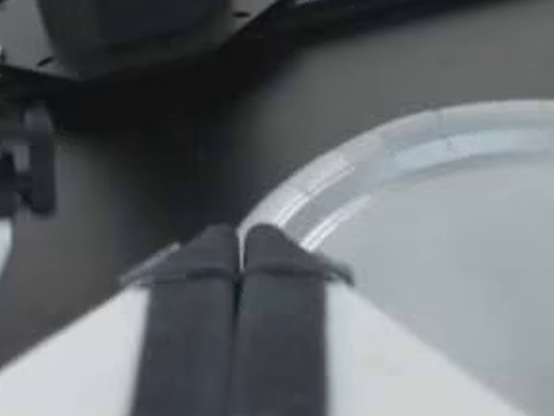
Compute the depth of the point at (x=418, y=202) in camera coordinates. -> The distance from the camera to the point at (x=418, y=202) is 0.604 m.
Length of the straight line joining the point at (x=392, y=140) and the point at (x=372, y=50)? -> The straight-line distance between the point at (x=392, y=140) and the point at (x=372, y=50) is 0.136 m.
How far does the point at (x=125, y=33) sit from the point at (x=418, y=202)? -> The segment joining the point at (x=418, y=202) and the point at (x=125, y=33) has a length of 0.250 m.
